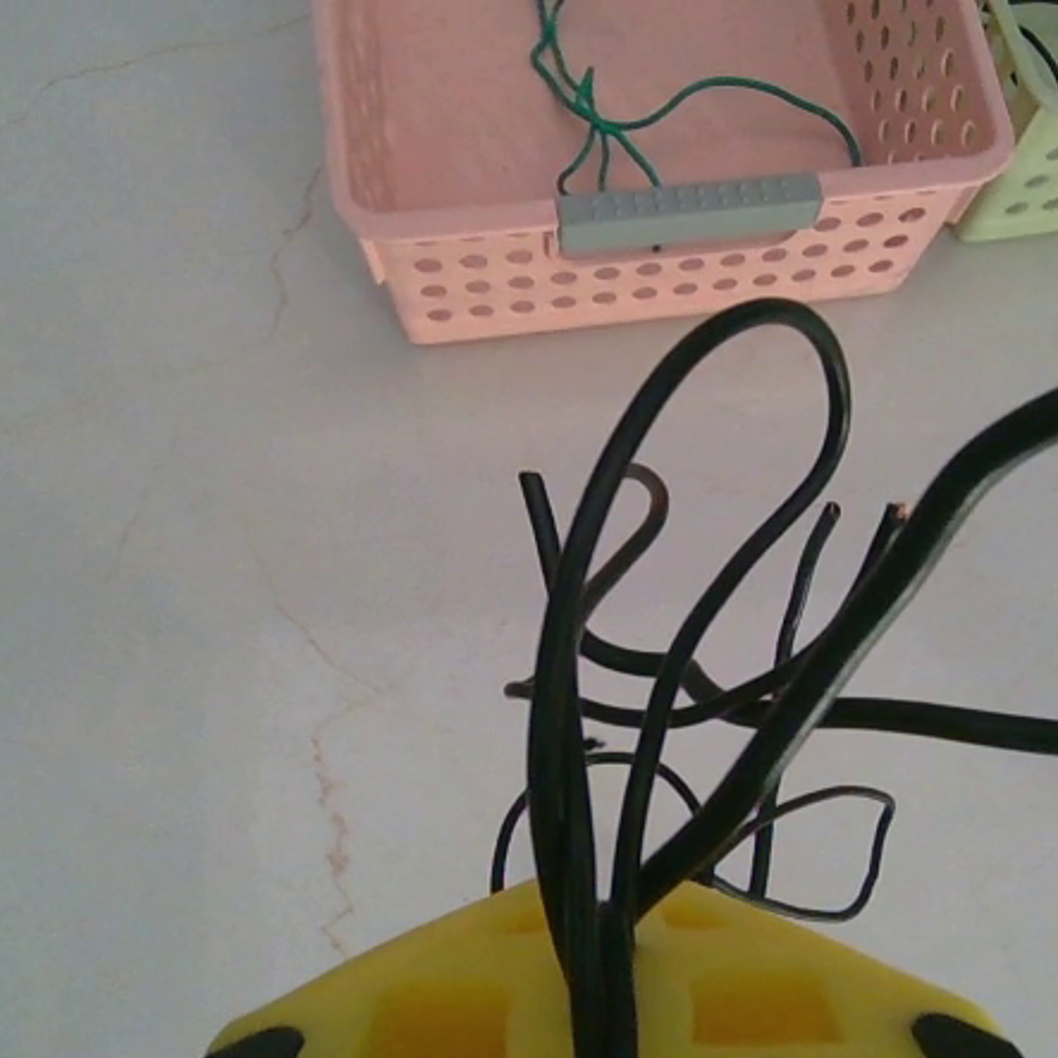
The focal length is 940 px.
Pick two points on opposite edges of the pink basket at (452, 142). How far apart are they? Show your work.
True size ≈ 20.1 cm
Opposite edges: (330, 171), (999, 171)
Size in pixels = 999 − 330 = 669 px
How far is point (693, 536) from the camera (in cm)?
33.2
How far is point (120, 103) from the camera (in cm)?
38.5
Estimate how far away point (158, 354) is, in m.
0.35
